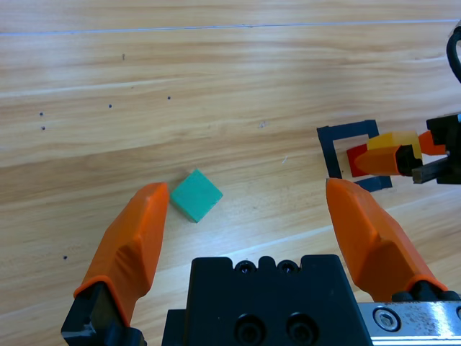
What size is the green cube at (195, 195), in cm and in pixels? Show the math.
Real size ≈ 4.2 cm
Endpoints: (181, 210), (210, 181)
Apparent size = √((210 − 181)² + (210 − 181)²) = 41 px
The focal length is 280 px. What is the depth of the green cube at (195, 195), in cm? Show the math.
Distance from the camera = focal length × real size / apparent size = 280 × 4.2 / 41 = 28.7 cm
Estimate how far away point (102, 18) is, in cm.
33.0
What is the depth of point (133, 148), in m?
0.32
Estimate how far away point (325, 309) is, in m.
0.07
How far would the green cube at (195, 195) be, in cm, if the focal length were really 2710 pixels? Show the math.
Distance from the camera = focal length × real size / apparent size = 2710 × 4.2 / 41 = 277.6 cm
